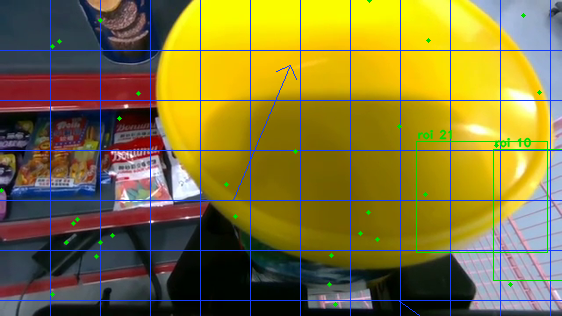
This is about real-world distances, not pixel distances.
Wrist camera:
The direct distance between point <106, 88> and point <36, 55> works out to 7.7 centimetres.
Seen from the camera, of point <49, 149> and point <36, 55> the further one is point <49, 149>.
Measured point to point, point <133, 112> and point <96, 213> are 28.0 centimetres apart.
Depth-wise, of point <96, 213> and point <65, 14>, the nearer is point <65, 14>.
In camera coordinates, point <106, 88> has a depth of 34.2 centimetres.
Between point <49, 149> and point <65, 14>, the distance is 42.9 centimetres.
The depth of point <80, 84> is 33.4 centimetres.
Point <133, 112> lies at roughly 77.6 centimetres from the camera.
